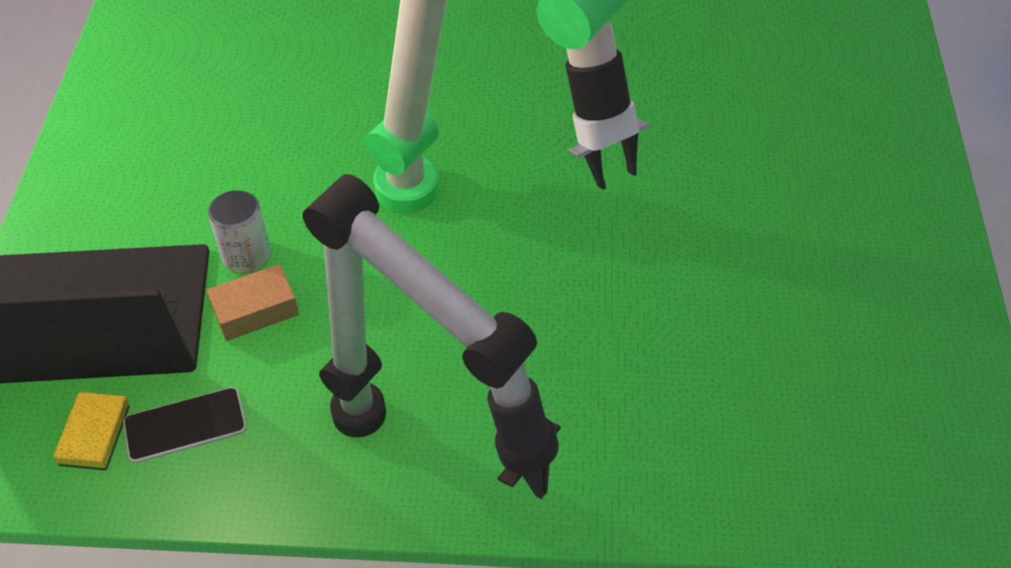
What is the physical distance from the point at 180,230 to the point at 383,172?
324 mm

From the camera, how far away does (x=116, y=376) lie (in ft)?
5.446

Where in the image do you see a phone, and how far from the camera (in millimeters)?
(184, 424), 1604 millimeters

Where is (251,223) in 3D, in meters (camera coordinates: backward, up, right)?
(-1.701, 0.086, -0.363)

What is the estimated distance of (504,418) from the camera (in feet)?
4.260

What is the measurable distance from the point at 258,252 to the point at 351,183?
543 mm

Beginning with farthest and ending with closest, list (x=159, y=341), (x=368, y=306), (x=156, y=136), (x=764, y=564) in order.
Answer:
(x=156, y=136) → (x=368, y=306) → (x=159, y=341) → (x=764, y=564)

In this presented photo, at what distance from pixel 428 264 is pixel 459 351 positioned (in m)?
0.449

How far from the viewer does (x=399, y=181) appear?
1818 millimetres

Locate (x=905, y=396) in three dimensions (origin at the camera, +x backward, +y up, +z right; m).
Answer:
(-1.635, -0.155, 0.550)

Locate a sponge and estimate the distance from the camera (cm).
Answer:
(92,431), 157.9 cm

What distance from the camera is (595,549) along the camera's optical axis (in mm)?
1497

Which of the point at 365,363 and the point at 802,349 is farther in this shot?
the point at 802,349

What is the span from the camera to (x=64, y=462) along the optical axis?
1565 millimetres

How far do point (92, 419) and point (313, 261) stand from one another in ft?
1.292

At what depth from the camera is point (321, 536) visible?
1.510 metres

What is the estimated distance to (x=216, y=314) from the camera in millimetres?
1676

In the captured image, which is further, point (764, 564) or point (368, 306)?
point (368, 306)

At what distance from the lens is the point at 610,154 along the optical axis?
6.309 feet
